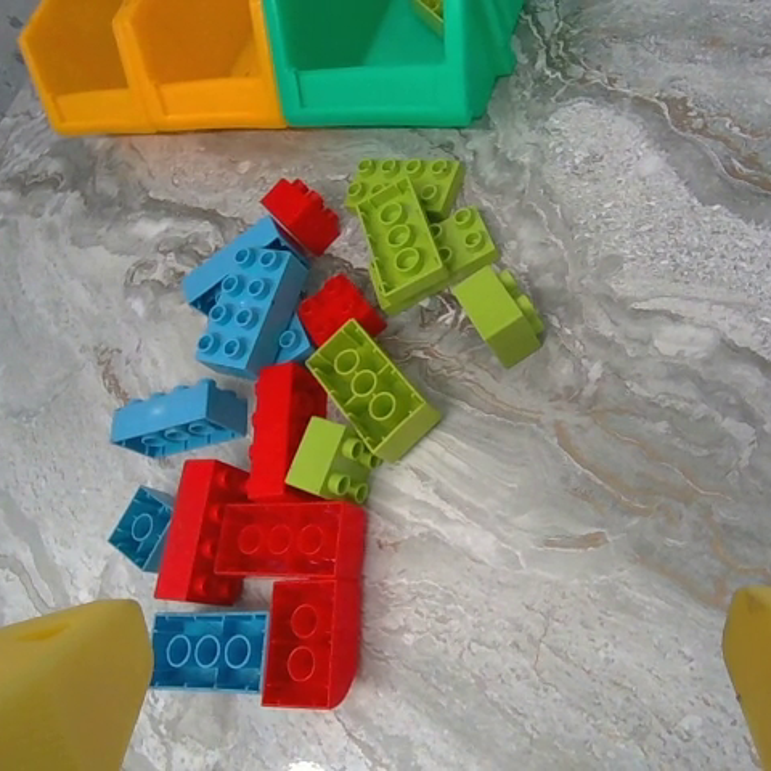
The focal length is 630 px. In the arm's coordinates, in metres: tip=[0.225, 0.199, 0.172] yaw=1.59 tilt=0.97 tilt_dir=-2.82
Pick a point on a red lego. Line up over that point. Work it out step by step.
Red lego: at (315, 614)
Going straight down, the gripper lands at: (616, 662)
Gap right in the image ≈ -0.116 m
Gap up in the image ≈ 0.021 m
Image right, in the arm's axes = (cos(yaw), sin(yaw)) = (cos(1.59), sin(1.59)) = (-0.019, 1.000)
Image up, in the arm's axes = (-sin(yaw), cos(yaw)) = (-1.000, -0.019)
Move = gap right × image right + gap up × image up = -0.116 × (-0.019, 1.000) + 0.021 × (-1.000, -0.019) = (-0.019, -0.116) m
Goal = tip + move = (0.225, 0.199) + (-0.019, -0.116) = (0.206, 0.083) m
Distance to move = √((-0.019)² + (-0.116)²) = 0.118 m
Lined up before moving (within 0.02 m)? 0.118 ≥ 0.02, so no
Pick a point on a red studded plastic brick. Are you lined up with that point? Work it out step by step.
Red studded plastic brick: at (211, 485)
Going straight down, the gripper lands at: (616, 662)
Gap right in the image ≈ -0.166 m
Gap up in the image ≈ 0.079 m
Image right, in the arm's axes = (cos(yaw), sin(yaw)) = (cos(1.59), sin(1.59)) = (-0.019, 1.000)
Image up, in the arm's axes = (-sin(yaw), cos(yaw)) = (-1.000, -0.019)
Move = gap right × image right + gap up × image up = -0.166 × (-0.019, 1.000) + 0.079 × (-1.000, -0.019) = (-0.076, -0.168) m
Goal = tip + move = (0.225, 0.199) + (-0.076, -0.168) = (0.149, 0.031) m
Distance to move = √((-0.076)² + (-0.168)²) = 0.184 m
Lined up (within 0.02 m)? 0.184 ≥ 0.02, so no
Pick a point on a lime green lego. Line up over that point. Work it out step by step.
Lime green lego: at (386, 410)
Going straight down, the gripper lands at: (616, 662)
Gap right in the image ≈ -0.084 m
Gap up in the image ≈ 0.108 m
Image right, in the arm's axes = (cos(yaw), sin(yaw)) = (cos(1.59), sin(1.59)) = (-0.019, 1.000)
Image up, in the arm's axes = (-sin(yaw), cos(yaw)) = (-1.000, -0.019)
Move = gap right × image right + gap up × image up = -0.084 × (-0.019, 1.000) + 0.108 × (-1.000, -0.019) = (-0.106, -0.086) m
Goal = tip + move = (0.225, 0.199) + (-0.106, -0.086) = (0.119, 0.113) m
Distance to move = √((-0.106)² + (-0.086)²) = 0.136 m
Lined up before moving (within 0.02 m)? 0.136 ≥ 0.02, so no
